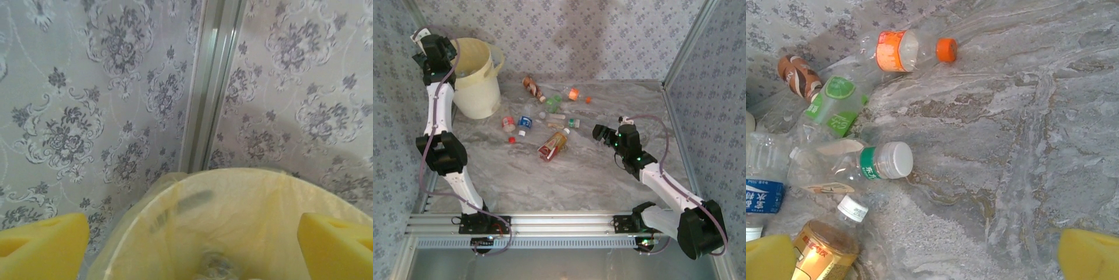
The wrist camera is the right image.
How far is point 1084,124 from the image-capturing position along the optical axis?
25.3 cm

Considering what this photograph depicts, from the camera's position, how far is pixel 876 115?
0.40 meters

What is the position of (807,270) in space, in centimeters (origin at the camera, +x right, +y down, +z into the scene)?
(-11.9, 12.4, 24.7)

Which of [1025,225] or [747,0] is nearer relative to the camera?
[1025,225]

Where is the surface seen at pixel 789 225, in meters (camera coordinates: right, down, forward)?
(-0.205, 0.122, 0.375)

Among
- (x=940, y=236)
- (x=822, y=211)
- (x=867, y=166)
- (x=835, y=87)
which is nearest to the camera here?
(x=940, y=236)

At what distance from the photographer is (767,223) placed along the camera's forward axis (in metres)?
0.40

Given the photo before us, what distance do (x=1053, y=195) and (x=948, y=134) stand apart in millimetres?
133

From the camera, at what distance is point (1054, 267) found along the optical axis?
0.21 m

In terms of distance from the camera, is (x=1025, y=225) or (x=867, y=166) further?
(x=867, y=166)

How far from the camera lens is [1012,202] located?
0.25m

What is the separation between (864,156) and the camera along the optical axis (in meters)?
0.30

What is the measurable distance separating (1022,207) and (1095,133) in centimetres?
9.3

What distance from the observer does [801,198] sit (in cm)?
39.1

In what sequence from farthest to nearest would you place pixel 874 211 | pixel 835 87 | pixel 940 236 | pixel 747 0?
1. pixel 747 0
2. pixel 835 87
3. pixel 874 211
4. pixel 940 236

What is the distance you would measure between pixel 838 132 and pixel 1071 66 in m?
0.31

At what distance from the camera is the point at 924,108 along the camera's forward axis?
36.1 centimetres

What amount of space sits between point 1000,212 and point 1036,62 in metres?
0.18

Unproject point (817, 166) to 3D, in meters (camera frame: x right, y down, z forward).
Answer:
(-0.149, 0.035, 0.343)

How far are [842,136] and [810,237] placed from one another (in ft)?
0.61

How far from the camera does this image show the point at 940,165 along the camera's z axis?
30.6cm

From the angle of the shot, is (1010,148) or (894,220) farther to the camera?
(894,220)

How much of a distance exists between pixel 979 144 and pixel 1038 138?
0.06 m
